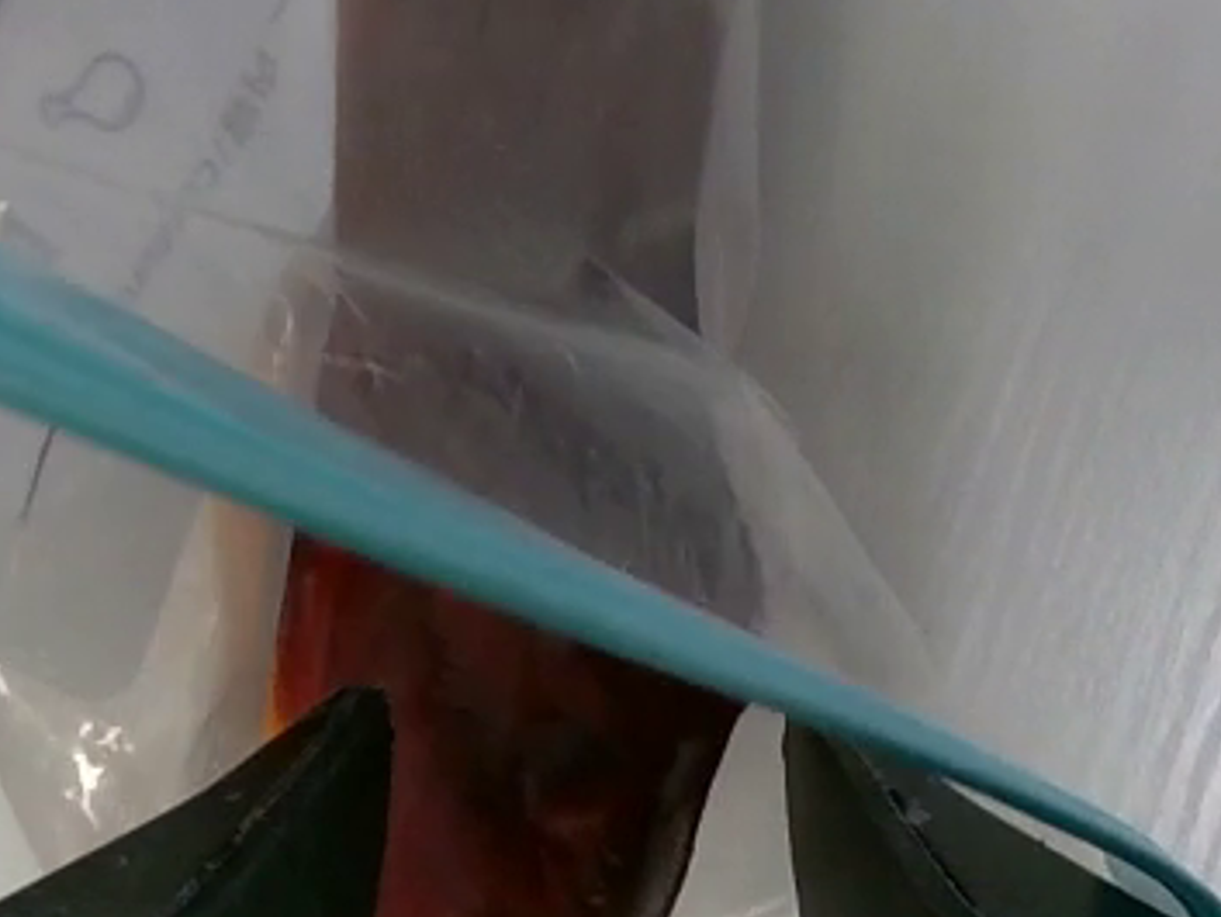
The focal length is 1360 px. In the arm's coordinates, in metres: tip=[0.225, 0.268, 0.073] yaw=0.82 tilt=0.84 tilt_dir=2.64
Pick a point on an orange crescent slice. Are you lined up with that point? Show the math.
Orange crescent slice: at (482, 866)
Spot straight below the gripper: (603, 701)
Offset right in the picture: about -0.014 m
Offset up in the picture: about -0.020 m
Picture right, in the arm's axes = (cos(yaw), sin(yaw)) = (cos(0.82), sin(0.82)) = (0.682, 0.731)
Picture up, in the arm's axes = (-sin(yaw), cos(yaw)) = (-0.731, 0.682)
Move = offset right * picture right + offset up * picture up = -0.014 * (0.682, 0.731) + (-0.020) * (-0.731, 0.682) = (0.005, -0.024) m
New position = tip + move = (0.225, 0.268) + (0.005, -0.024) = (0.230, 0.244) m
Length of the move = sqrt(0.005^2 + (-0.024)^2) = 0.025 m
Lined up (within 0.02 m)? 0.025 >= 0.02, so no
